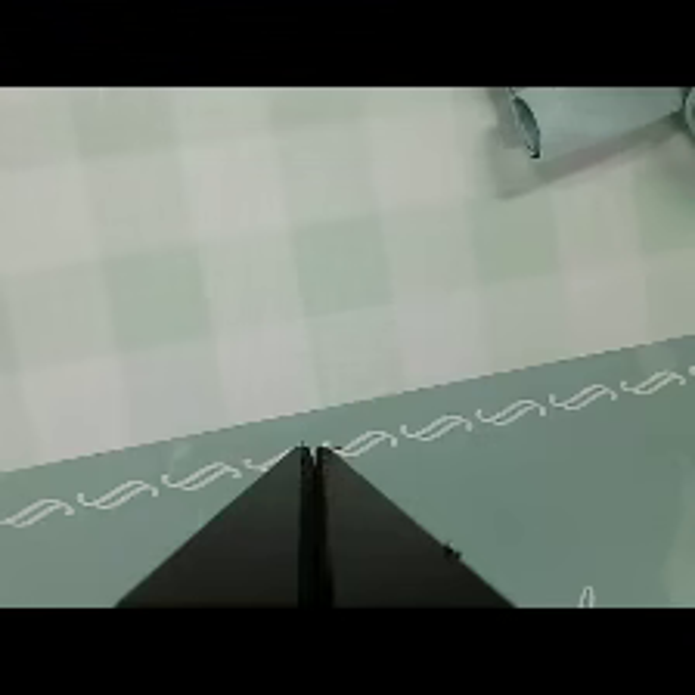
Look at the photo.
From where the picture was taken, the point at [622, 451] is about 342 millimetres away.
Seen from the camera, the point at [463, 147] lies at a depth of 319 millimetres.
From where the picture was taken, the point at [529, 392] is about 333 millimetres away.
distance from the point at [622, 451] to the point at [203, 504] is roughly 191 millimetres
